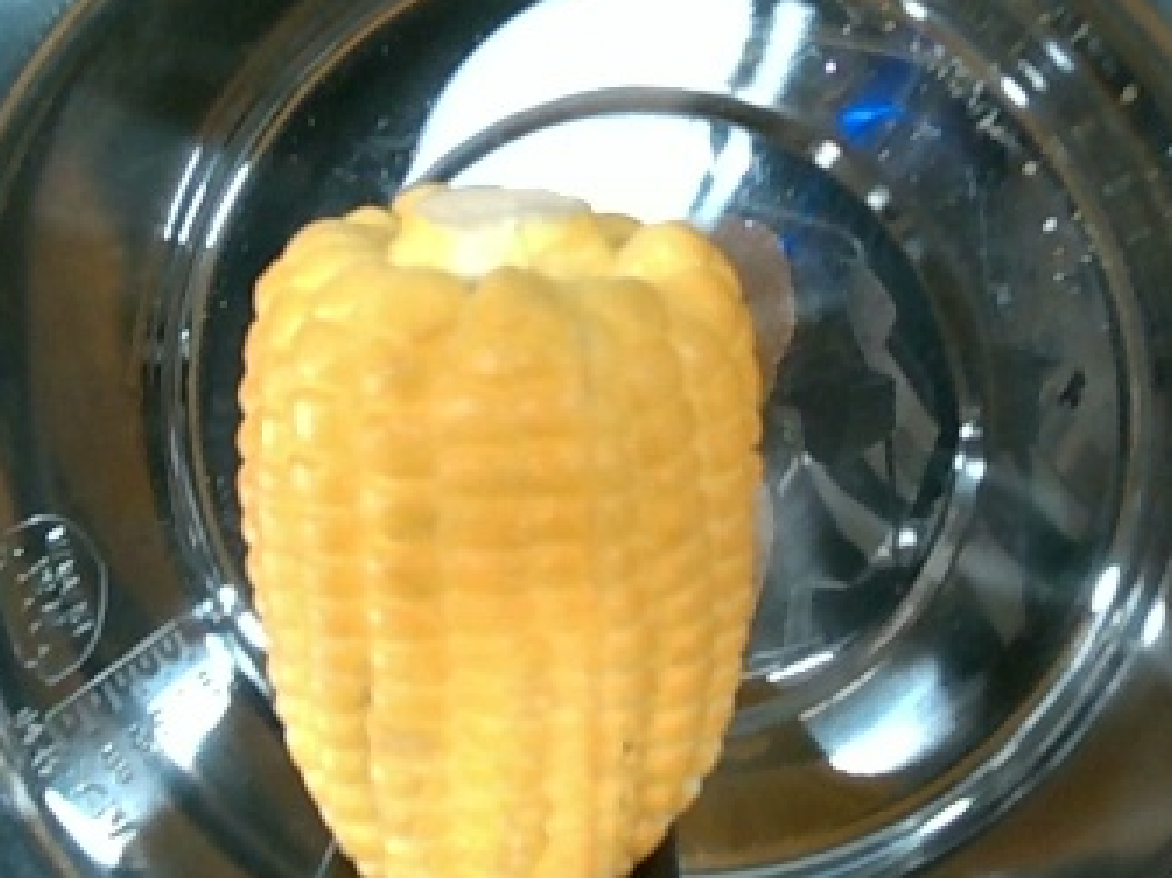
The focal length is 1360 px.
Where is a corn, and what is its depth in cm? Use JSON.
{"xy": [498, 554], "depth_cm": 12.5}
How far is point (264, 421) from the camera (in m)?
0.127
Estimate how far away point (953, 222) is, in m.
0.256
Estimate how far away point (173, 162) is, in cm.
23.2
